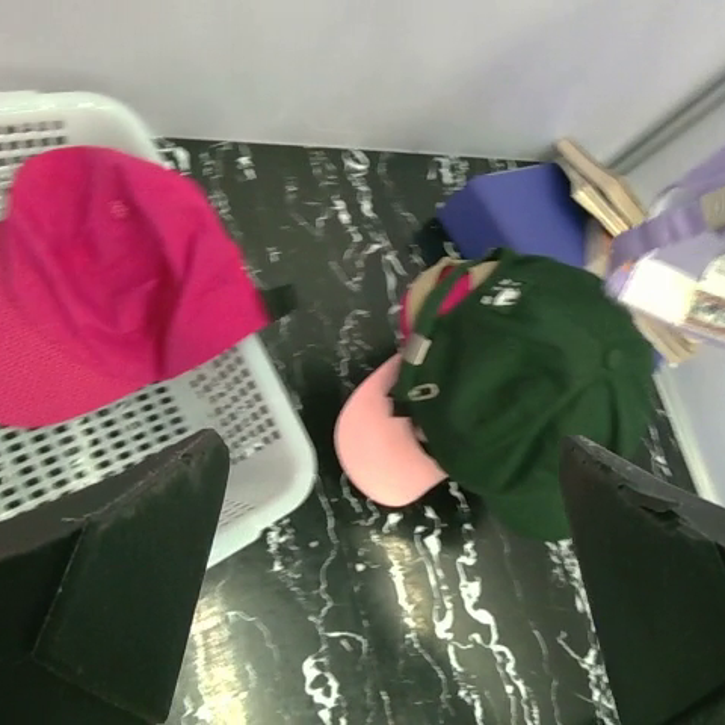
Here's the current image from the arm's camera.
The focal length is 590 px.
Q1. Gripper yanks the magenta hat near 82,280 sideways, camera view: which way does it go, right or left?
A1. right

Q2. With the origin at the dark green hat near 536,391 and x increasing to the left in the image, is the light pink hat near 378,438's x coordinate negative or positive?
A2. positive

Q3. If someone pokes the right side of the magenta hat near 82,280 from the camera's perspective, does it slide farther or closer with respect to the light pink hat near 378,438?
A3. farther

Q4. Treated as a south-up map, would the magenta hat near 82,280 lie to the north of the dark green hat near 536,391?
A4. no

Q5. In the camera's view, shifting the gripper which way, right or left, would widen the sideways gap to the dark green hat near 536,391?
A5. left

